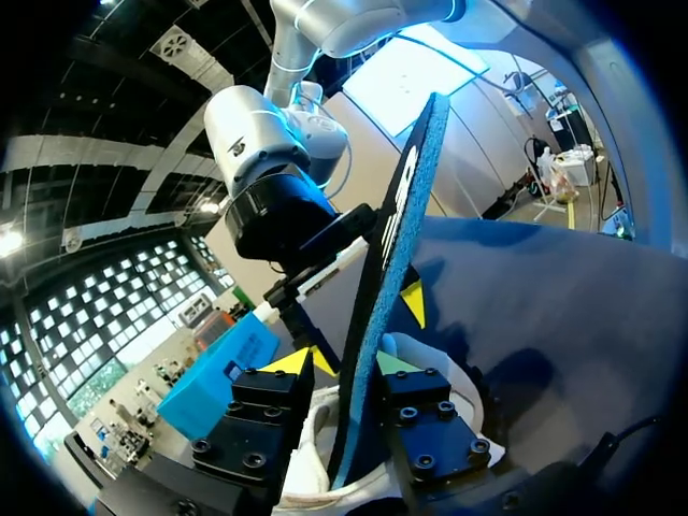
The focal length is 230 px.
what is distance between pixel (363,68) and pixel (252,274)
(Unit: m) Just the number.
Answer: 2.38
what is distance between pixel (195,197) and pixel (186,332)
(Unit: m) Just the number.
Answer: 4.75
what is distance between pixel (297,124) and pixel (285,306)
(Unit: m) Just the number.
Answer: 0.25
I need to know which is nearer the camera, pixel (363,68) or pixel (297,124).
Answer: pixel (297,124)
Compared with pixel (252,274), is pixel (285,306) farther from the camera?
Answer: No.
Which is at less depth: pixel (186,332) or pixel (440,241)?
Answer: pixel (440,241)
